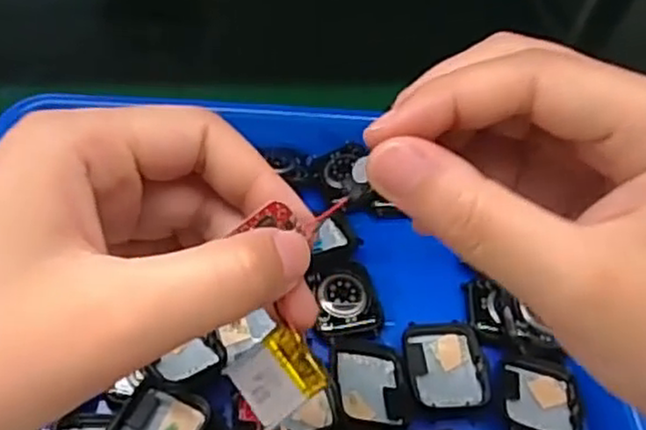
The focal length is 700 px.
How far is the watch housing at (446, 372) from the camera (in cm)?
33.5
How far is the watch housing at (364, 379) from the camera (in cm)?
32.2
